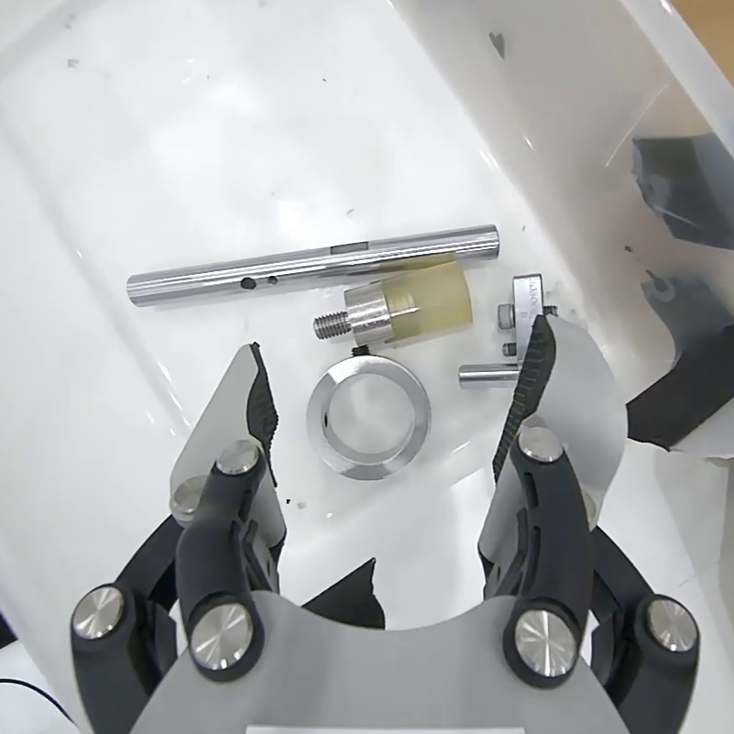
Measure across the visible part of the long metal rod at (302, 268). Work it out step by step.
Physical size: about 16.2 cm
Endpoints: (127, 294), (498, 240)
Size in the image = sqrt((498 - 127)^2 + (294 - 240)^2) = 375 px
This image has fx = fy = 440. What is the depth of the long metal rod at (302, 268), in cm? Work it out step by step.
Distance = focal length * physical size / size in the image = 440 * 16.2 / 375 = 19.0 cm
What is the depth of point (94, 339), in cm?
19.9
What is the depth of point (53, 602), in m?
0.204
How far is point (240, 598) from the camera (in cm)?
6.3
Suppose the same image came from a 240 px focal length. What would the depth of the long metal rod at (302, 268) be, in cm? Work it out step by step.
Distance = focal length * physical size / size in the image = 240 * 16.2 / 375 = 10.4 cm
